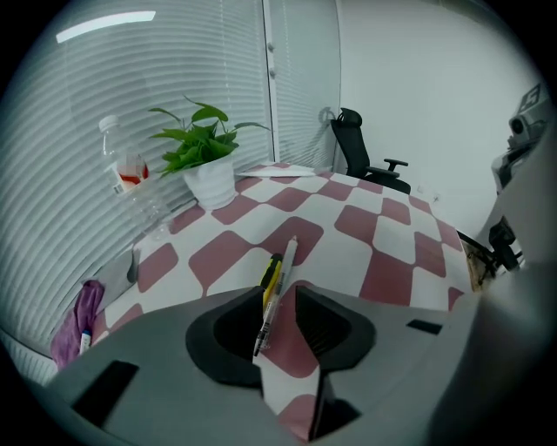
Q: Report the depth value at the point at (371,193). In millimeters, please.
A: 270mm
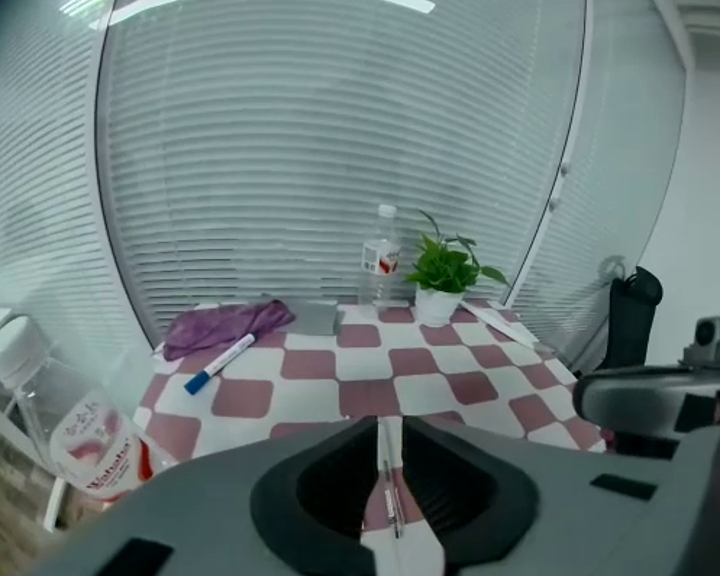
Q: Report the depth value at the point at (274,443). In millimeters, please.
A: 70mm
